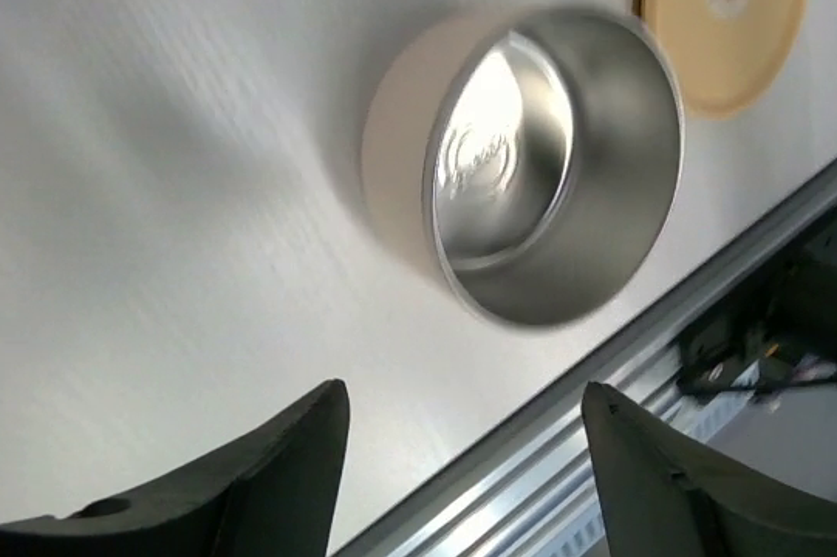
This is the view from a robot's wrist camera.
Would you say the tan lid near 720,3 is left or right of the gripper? Right.
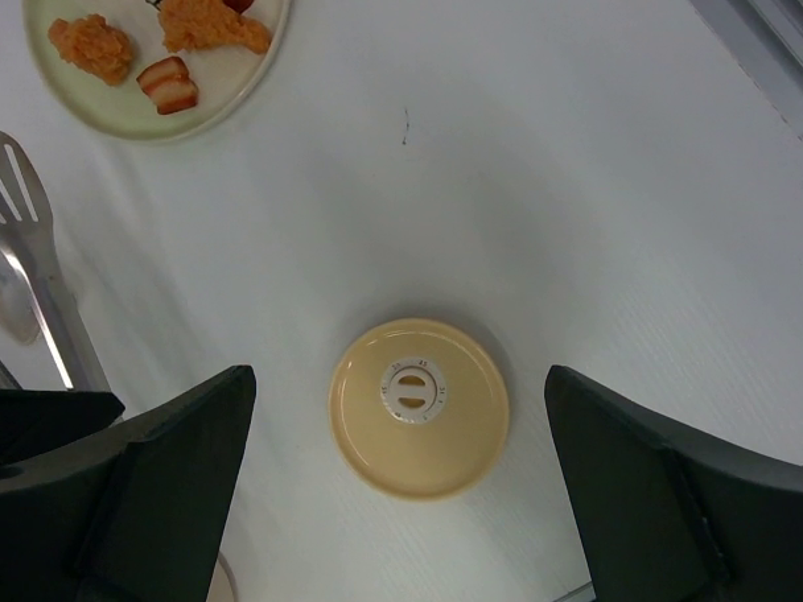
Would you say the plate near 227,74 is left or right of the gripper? Left.
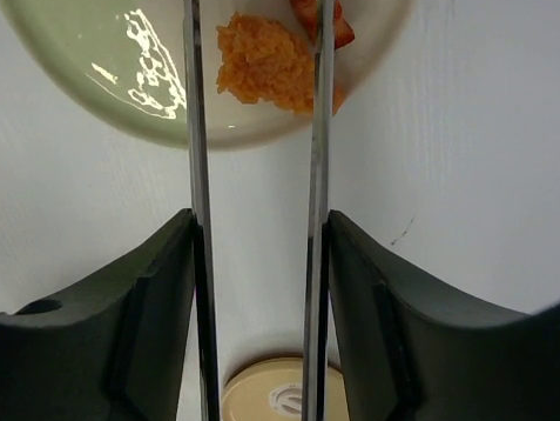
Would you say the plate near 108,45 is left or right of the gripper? Left.
